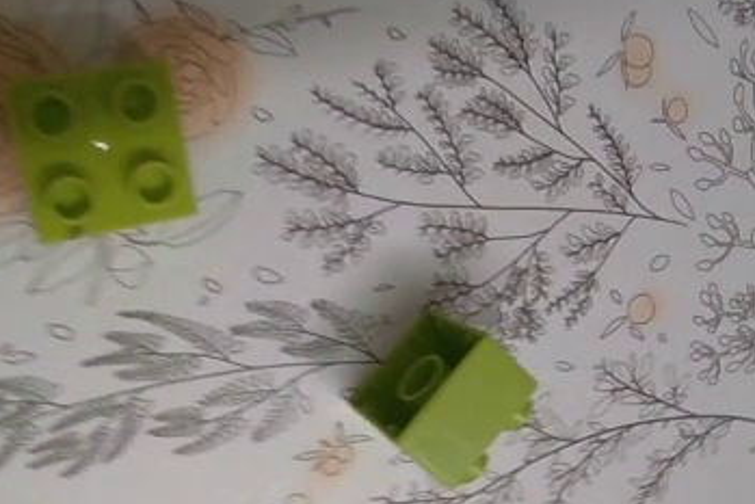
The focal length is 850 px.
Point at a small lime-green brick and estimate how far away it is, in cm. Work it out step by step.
Position in the image: (446, 390)
Endpoints: (404, 448), (497, 342)
Size in the image = √((497 - 404)² + (448 - 342)²) = 141 px
Actual size ≈ 3.1 cm
Distance from the camera = focal length × actual size / size in the image = 850 × 3.1 / 141 = 18.7 cm
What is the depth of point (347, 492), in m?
0.213
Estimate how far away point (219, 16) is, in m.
0.185
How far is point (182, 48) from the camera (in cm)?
18.3
